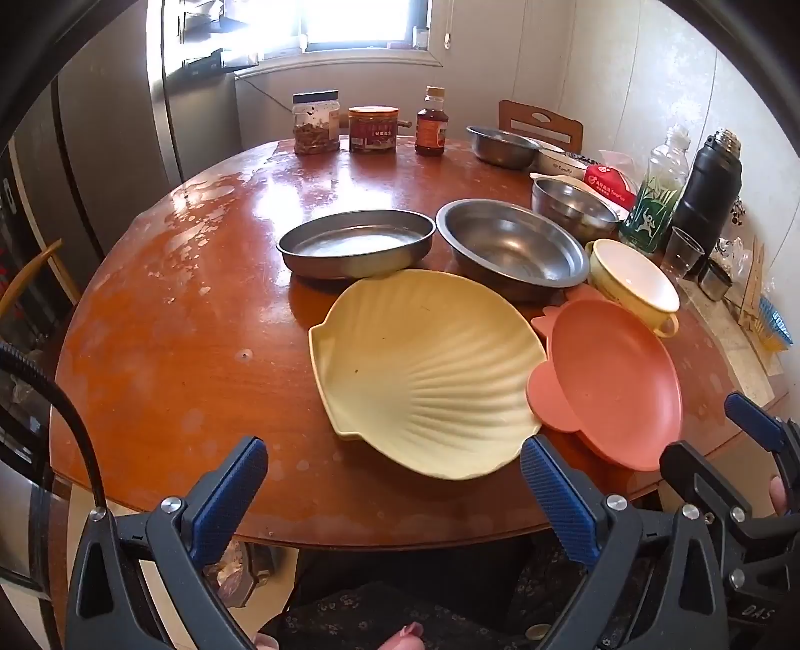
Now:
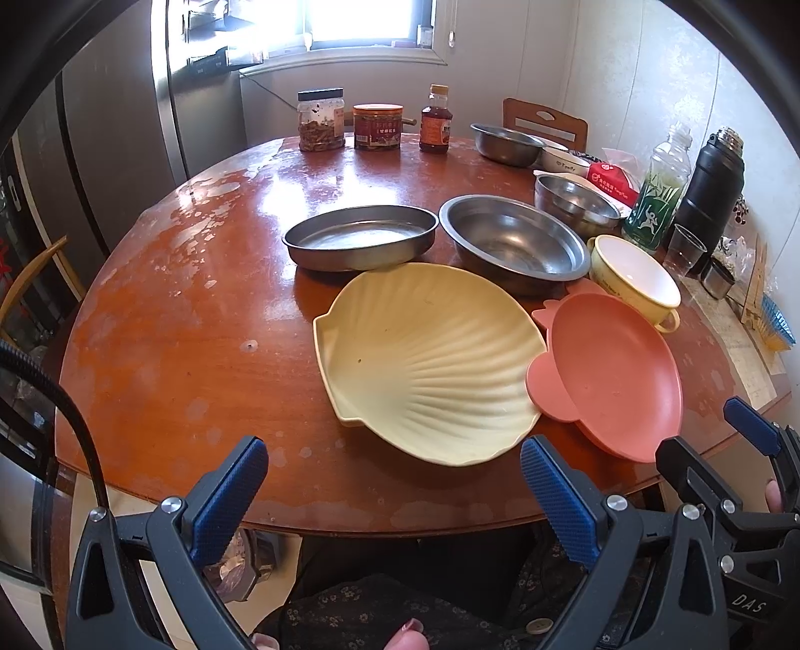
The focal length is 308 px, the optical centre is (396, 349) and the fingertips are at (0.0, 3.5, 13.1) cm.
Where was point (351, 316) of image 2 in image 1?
[347, 325]
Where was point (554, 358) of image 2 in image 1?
[554, 366]
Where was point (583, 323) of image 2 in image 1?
[583, 330]
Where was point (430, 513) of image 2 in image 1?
[430, 526]
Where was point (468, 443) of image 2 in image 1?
[469, 456]
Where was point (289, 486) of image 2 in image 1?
[287, 500]
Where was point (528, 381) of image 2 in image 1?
[528, 391]
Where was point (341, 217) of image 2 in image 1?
[337, 222]
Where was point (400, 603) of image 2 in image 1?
[400, 610]
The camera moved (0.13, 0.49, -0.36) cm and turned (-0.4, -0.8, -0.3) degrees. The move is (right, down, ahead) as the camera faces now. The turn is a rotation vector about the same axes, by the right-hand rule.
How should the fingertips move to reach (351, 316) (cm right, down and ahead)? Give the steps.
In image 1: (347, 325)
Lens distortion: small
Without the rotation = (347, 325) rotated by (0.4, 0.8, 0.3) degrees = (352, 323)
Disparity in y = 323 - 316 = 7 px, too small to triangulate
Depth by eye: about 20.6 cm
Right of the camera = (x - centre x) * depth / focal length = (351 - 396) * 20.6 / 308 = -3.0 cm
Down from the camera = (y - centre y) * depth / focal length = (316 - 349) * 20.6 / 308 = -2.2 cm
From the fingertips = (right, down, depth) - fingertips = (-3.0, -2.2, 20.6) - (0.0, 3.5, 13.1) = (-3.0, -5.7, 7.5) cm
Is that point where the fingertips would close? no
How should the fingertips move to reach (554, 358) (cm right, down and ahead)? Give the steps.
In image 1: (554, 366)
Lens distortion: small
Without the rotation = (554, 366) rotated by (0.4, 0.8, 0.3) degrees = (559, 365)
Disparity in y = 365 - 358 = 7 px, too small to triangulate
Depth by eye: about 18.1 cm
Right of the camera: about 10.2 cm
Down from the camera: about 0.6 cm
From the fingertips = (right, down, depth) - fingertips = (10.2, 0.6, 18.1) - (0.0, 3.5, 13.1) = (10.2, -2.9, 5.0) cm
Is that point where the fingertips would close? no
